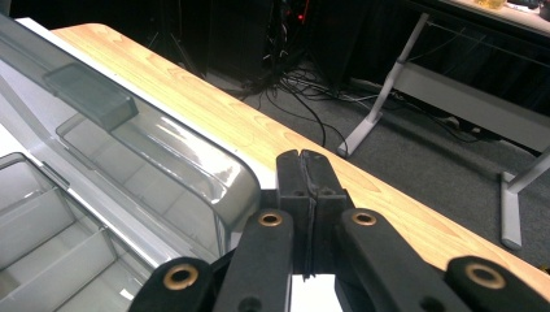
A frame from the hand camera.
Of the spot at pixel <68, 183> and the spot at pixel <514, 51>, which lies nearer to the camera?
spot at pixel <68, 183>
How far does the camera sit from the spot at pixel <522, 225> in feet? Digits only.
4.1
At what distance from the camera does the spot at pixel <127, 65> appear in feet? Digits only.
1.4
Estimate the camera's range to the spot at pixel <436, 78>. Report lengths in feet. Digits only.
4.4
whats closer to the camera the spot at pixel <371, 107> or the spot at pixel <114, 34>
spot at pixel <114, 34>
